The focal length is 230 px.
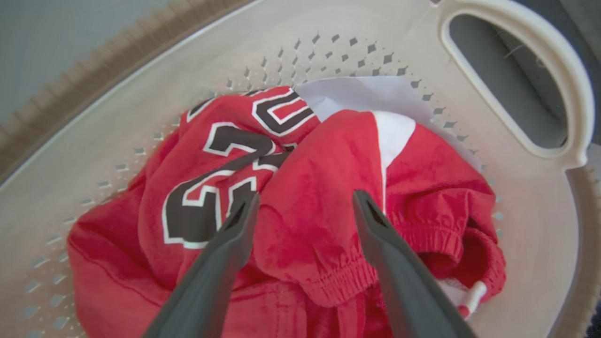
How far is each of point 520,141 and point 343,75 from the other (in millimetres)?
123

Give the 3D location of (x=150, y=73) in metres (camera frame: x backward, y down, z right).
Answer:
(-0.110, -0.052, -0.074)

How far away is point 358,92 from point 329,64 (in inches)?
1.24

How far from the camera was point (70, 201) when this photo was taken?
0.405 feet

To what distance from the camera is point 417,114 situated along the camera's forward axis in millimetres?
165

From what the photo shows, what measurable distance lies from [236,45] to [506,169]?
185 mm

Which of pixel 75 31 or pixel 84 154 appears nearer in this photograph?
pixel 84 154

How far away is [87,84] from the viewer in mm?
93

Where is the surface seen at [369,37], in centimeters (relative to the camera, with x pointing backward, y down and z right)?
(-14.5, -9.1, 4.4)

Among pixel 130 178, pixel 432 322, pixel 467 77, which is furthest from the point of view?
pixel 130 178

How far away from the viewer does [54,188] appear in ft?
0.361

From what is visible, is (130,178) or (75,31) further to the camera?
(75,31)

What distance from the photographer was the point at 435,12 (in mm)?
118

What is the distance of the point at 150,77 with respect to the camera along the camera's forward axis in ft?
0.365

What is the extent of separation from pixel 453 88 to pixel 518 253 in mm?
111

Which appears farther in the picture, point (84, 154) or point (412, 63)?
point (412, 63)

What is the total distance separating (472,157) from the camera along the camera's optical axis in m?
0.155

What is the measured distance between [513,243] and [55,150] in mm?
257

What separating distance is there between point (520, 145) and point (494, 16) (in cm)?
7.6

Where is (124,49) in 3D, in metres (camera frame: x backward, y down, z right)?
(-0.096, -0.057, -0.077)

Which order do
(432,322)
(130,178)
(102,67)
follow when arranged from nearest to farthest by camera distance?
(432,322), (102,67), (130,178)

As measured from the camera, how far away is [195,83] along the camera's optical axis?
0.134m

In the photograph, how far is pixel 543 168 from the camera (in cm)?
12.8
